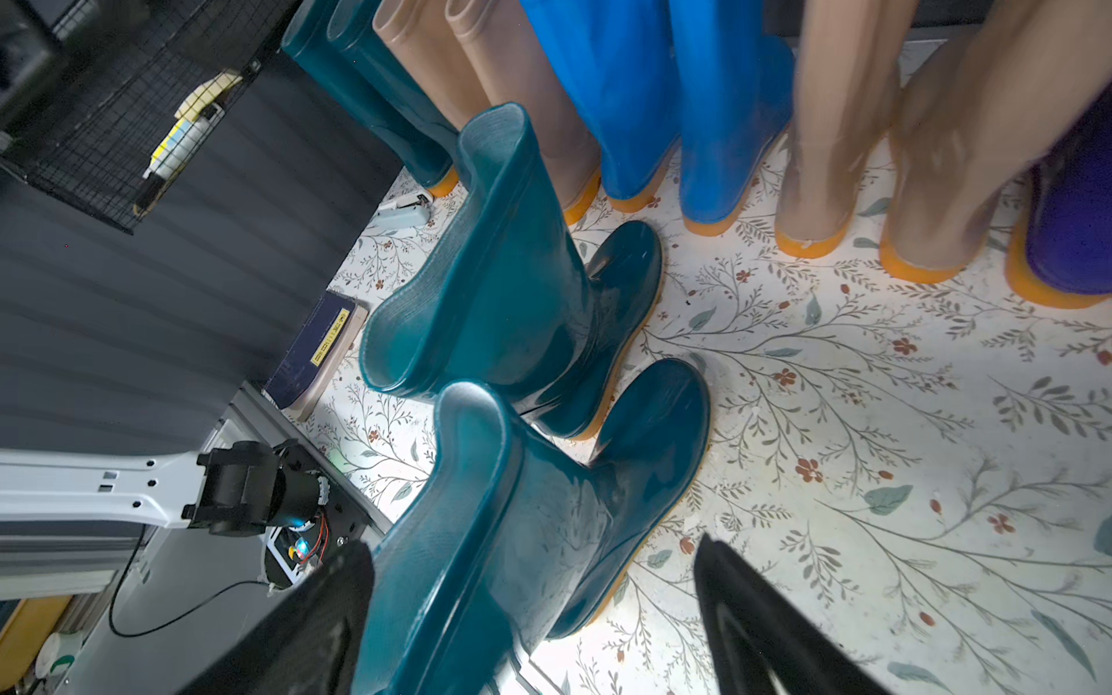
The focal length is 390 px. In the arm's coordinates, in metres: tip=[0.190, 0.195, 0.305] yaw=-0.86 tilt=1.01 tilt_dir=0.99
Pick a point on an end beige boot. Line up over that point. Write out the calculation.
End beige boot: at (979, 78)
Spot straight below the gripper: (677, 564)
Gap right in the picture ~ 0.213 m
Gap up in the picture ~ 0.224 m
Picture right, in the arm's axes = (cos(yaw), sin(yaw)) = (cos(-0.86), sin(-0.86)) = (0.652, -0.758)
Picture up, in the arm's axes = (-sin(yaw), cos(yaw)) = (0.758, 0.652)
Move = gap right * picture right + gap up * picture up = 0.213 * (0.652, -0.758) + 0.224 * (0.758, 0.652) = (0.309, -0.015) m
Target = tip + move = (0.190, 0.195) + (0.309, -0.015) = (0.499, 0.180) m
Distance to move = sqrt(0.309**2 + (-0.015)**2) = 0.309 m
Lined up before the move (within 0.02 m)? 0.309 >= 0.02, so no
